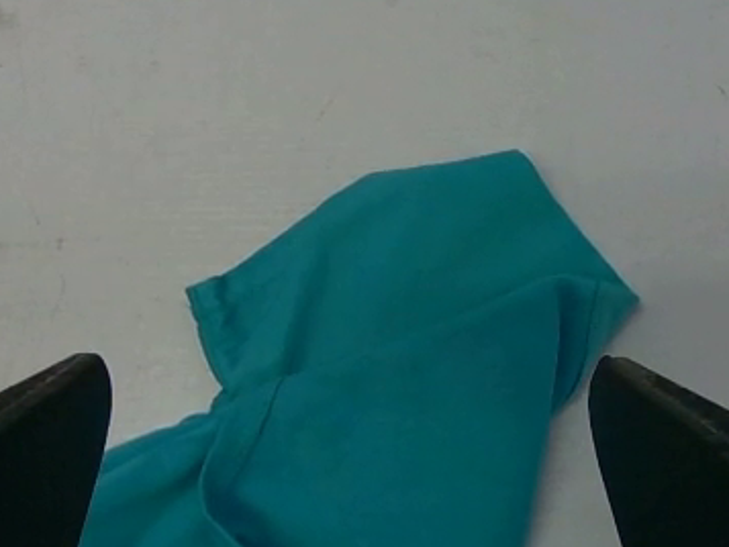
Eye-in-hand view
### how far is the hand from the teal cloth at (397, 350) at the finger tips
About 0.159 meters straight-line.

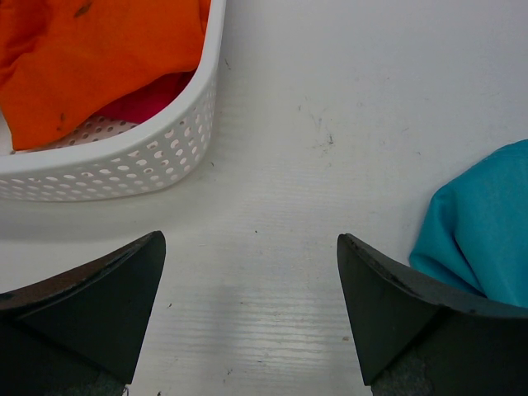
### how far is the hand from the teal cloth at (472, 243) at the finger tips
About 0.132 meters straight-line.

